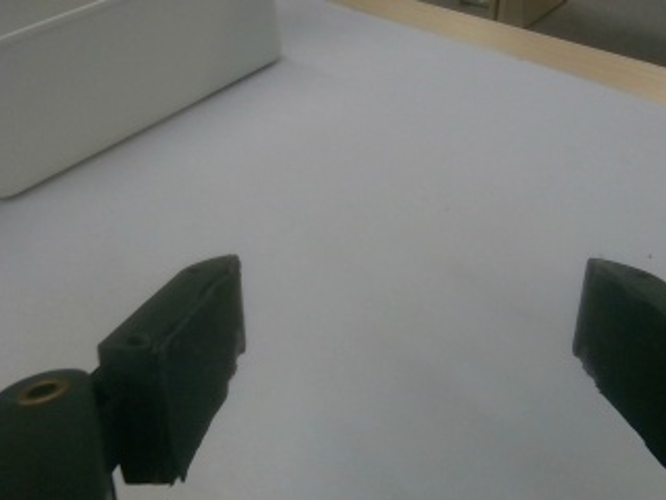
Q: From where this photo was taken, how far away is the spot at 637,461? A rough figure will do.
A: The distance from the camera to the spot at 637,461 is 17 cm.
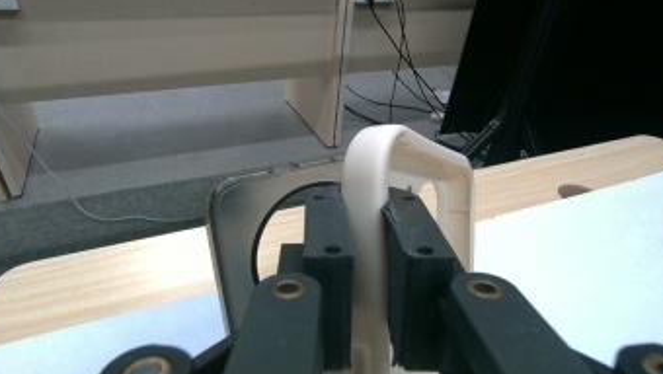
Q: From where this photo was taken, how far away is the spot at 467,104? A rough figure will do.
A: The distance from the camera to the spot at 467,104 is 152 cm.
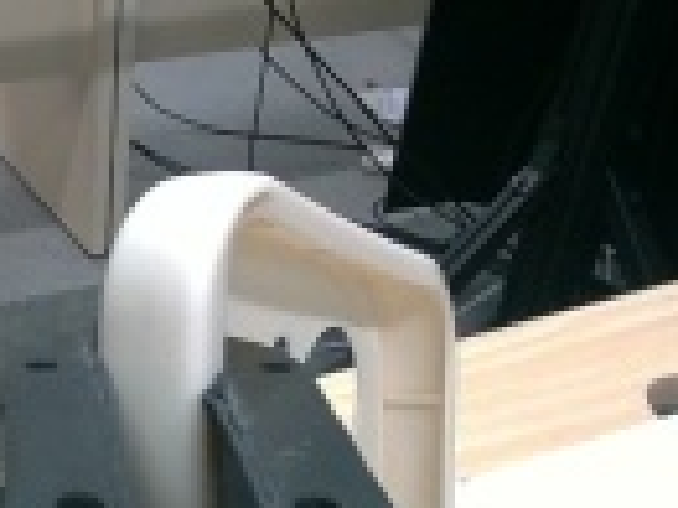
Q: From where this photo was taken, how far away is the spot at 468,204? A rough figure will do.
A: The distance from the camera to the spot at 468,204 is 169 cm.
